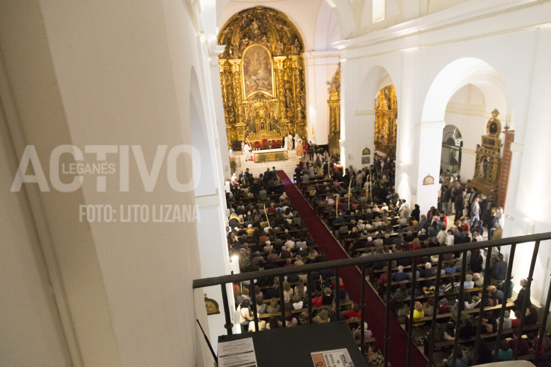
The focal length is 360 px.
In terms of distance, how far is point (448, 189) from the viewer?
45.0 feet

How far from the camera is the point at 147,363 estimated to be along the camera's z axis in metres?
1.21

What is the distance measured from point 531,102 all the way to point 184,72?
7.64m

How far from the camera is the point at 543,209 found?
25.0ft

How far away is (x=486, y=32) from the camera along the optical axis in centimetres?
871

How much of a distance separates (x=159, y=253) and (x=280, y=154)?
21.8 meters

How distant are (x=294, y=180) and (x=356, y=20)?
26.1ft

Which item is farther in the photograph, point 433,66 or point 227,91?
point 227,91

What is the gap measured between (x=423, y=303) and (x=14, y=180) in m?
8.31

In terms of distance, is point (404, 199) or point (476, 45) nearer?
point (476, 45)

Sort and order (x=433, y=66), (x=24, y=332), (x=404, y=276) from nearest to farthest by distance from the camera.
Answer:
(x=24, y=332), (x=404, y=276), (x=433, y=66)

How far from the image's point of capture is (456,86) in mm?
14297

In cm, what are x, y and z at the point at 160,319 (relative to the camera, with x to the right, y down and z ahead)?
(-45, 53, 141)

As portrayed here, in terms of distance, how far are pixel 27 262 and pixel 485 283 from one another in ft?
9.33

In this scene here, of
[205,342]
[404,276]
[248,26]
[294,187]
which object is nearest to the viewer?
[205,342]

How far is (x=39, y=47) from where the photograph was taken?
0.78 metres

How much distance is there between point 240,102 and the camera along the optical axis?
82.7ft

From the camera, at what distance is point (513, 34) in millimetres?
7934

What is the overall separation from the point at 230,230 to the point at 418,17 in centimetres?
885

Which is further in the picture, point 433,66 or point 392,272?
point 433,66

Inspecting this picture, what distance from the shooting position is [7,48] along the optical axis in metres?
0.75

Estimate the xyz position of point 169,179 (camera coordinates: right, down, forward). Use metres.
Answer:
(-0.56, -0.02, 1.92)

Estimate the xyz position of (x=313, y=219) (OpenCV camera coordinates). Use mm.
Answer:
(1452, 1399, 13945)
